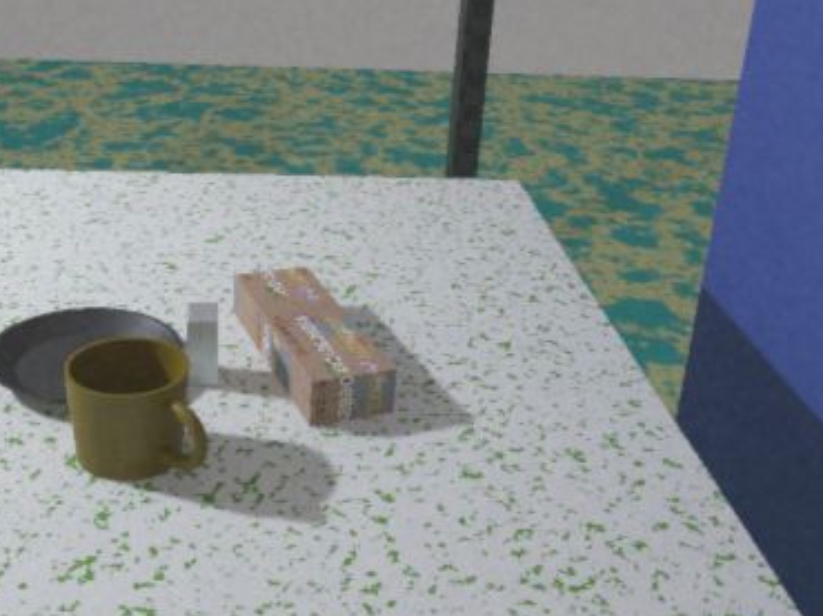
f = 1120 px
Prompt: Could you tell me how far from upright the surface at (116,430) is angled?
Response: around 5°

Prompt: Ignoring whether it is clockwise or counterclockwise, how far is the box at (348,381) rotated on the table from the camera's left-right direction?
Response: around 65°

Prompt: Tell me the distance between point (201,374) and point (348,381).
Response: around 4.5 inches

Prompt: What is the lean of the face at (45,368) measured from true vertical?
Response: around 90°

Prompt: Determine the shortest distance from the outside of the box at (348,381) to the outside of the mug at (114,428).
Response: around 3.4 inches

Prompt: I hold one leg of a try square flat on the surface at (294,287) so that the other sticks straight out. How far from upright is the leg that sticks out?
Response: around 0°

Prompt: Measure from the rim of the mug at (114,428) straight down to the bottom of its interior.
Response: around 2.2 inches

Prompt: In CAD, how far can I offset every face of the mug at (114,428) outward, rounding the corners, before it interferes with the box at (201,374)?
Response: around 2.0 inches

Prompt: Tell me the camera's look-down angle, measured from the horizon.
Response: around 26°

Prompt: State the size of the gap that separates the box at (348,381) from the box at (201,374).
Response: around 1.5 inches

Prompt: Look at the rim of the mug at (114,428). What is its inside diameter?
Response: around 2.9 inches

